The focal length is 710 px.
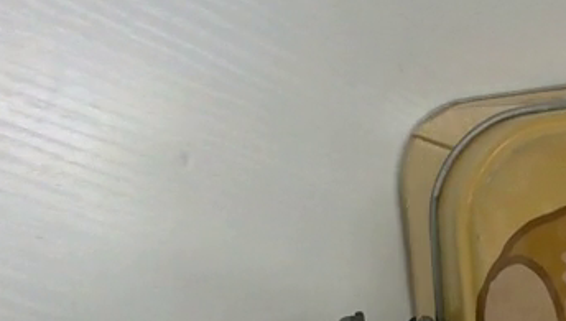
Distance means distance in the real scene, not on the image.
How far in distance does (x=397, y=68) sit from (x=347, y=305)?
64 mm

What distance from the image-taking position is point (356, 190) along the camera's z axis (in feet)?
0.611

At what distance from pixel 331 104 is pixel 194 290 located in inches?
2.32

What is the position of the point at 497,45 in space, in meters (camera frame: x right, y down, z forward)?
(0.056, -0.030, 0.185)

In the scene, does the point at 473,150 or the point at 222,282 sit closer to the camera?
the point at 473,150

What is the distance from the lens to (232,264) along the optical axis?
18.6 centimetres

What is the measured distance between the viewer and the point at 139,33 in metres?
0.178

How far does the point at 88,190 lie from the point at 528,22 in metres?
0.119

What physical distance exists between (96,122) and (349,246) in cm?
6.9

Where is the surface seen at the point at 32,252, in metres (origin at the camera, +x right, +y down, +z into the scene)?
(-0.060, 0.023, 0.182)

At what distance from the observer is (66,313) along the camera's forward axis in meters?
0.184

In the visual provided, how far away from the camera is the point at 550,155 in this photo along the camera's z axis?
126 mm

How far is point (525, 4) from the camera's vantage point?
184mm

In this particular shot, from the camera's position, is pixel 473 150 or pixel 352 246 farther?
pixel 352 246

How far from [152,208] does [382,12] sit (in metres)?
0.075

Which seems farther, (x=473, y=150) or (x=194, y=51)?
(x=194, y=51)

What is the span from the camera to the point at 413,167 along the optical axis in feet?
0.581

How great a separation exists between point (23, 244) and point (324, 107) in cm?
8.0

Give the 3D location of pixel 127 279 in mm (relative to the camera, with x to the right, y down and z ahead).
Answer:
(-38, 30, 184)

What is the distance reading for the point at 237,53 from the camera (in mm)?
180

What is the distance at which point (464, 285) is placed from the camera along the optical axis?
12.6 centimetres
